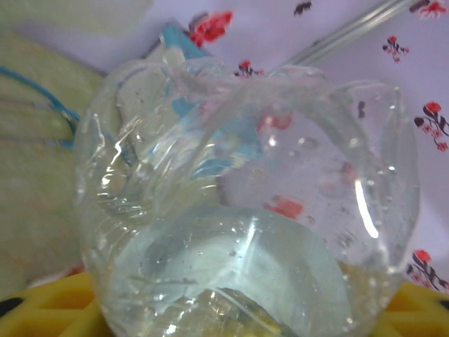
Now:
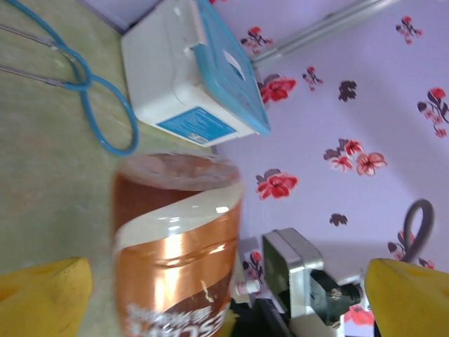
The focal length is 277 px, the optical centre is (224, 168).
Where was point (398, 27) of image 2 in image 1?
[384, 47]
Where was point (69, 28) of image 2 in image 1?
[66, 87]
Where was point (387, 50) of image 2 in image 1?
[377, 69]
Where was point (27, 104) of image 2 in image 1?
[27, 168]
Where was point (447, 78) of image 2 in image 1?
[440, 91]
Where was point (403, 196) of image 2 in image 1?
hidden
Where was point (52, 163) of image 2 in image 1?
[53, 222]
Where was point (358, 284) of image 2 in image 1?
moved
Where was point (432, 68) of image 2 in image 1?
[424, 83]
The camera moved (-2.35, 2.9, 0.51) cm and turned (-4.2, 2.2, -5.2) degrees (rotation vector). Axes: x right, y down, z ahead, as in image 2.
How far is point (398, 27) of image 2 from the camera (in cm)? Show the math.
Same point in image 1: (384, 47)
Lens distortion: small
Without the rotation = (384, 47) rotated by (4.2, -2.2, 5.2) degrees = (386, 40)
Disparity in y = 40 - 27 = 13 px
Pixels from centre = 40 - 168 = -128 px
Depth = (focal length × move down - pixels from centre × move ahead) / disparity = (277 × 2.9 - (-128) × 0.51) / 13 = (803.3 - (-65.28)) / 13 = 868.58 / 13 = 66.8 cm
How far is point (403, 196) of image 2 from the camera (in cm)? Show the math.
Same point in image 1: hidden, so can't triangulate
Estimated depth ≈ 64.0 cm
